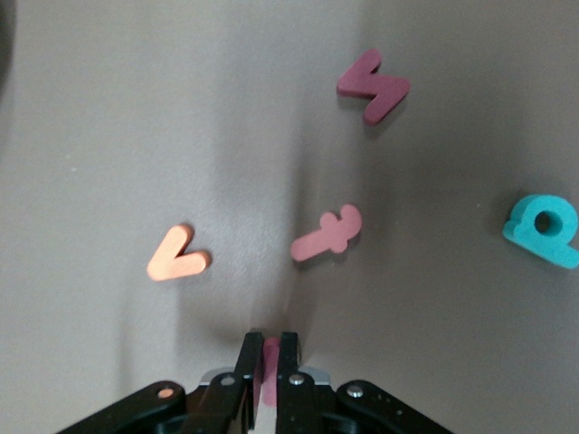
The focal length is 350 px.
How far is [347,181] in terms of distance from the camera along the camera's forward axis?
0.503ft

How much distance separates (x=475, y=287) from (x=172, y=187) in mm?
142

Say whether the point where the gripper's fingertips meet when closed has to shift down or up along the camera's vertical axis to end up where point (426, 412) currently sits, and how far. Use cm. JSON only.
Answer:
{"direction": "down", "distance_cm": 2.5}

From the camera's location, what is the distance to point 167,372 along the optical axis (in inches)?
6.32

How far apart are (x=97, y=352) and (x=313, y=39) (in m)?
0.172

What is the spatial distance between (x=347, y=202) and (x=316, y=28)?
77 millimetres

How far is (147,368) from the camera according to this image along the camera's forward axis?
0.161m

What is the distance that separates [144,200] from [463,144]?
143 mm

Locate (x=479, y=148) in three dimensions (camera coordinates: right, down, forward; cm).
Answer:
(8.1, -3.1, 15.1)

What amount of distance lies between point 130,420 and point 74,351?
0.086m

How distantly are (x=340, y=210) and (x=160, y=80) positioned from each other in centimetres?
9.8

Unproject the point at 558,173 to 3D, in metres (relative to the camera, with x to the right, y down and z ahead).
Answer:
(0.115, -0.021, 0.150)

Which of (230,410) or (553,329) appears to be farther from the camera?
(553,329)

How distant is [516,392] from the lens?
0.511 ft

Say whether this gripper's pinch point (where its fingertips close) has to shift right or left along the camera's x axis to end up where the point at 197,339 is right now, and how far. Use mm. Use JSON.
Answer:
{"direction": "left", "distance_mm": 33}

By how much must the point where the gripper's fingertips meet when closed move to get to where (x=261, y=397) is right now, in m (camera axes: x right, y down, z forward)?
(-0.003, 0.017, -0.008)

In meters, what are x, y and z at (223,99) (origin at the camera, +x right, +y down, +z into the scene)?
(-0.030, -0.053, 0.153)

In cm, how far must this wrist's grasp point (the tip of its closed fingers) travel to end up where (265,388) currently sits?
1.6

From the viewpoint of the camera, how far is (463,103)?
150mm

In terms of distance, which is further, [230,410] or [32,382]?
[32,382]

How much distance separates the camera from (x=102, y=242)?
0.158m

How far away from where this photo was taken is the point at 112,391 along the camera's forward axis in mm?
162

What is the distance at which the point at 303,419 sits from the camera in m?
0.091

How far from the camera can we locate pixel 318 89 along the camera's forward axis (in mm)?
152
